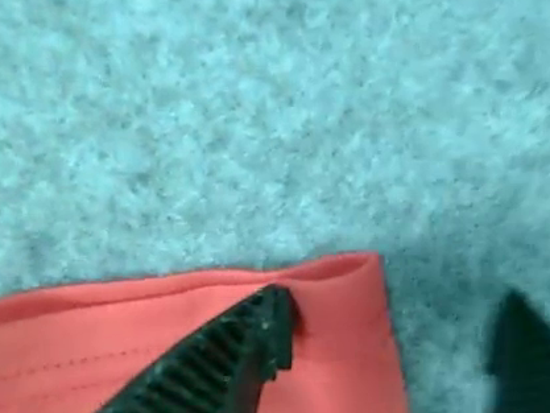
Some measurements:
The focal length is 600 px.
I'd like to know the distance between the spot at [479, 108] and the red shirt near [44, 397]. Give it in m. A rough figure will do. 0.11m.
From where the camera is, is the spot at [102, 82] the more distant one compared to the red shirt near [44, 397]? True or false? False.
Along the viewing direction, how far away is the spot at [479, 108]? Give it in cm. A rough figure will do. 11cm.
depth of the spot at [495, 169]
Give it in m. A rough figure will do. 0.11m.
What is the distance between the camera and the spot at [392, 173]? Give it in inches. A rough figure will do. 4in.
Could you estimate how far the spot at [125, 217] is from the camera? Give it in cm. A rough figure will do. 12cm.
